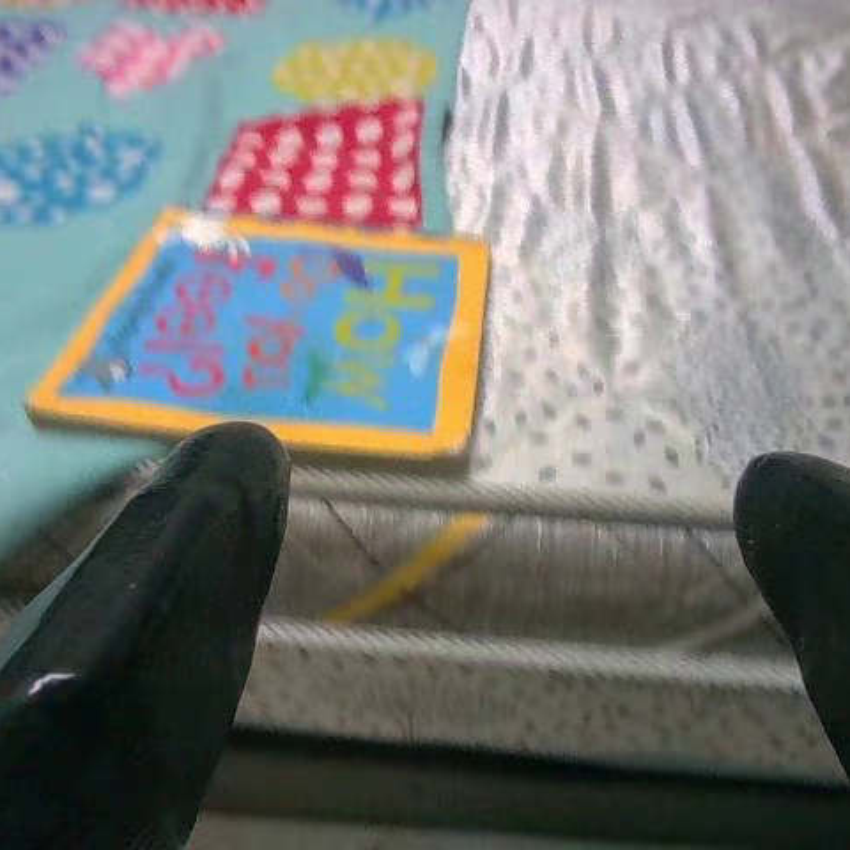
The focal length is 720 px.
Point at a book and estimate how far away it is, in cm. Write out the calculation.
Position in the image: (335, 337)
Edge pixels: (89, 314), (479, 354)
Size in the image = sqrt((479 - 89)^2 + (354 - 314)^2) = 392 px
Actual size: about 18.9 cm
Depth = focal length * actual size / size in the image = 720 * 18.9 / 392 = 34.7 cm
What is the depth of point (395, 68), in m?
0.579
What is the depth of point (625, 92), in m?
0.562
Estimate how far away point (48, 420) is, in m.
0.301
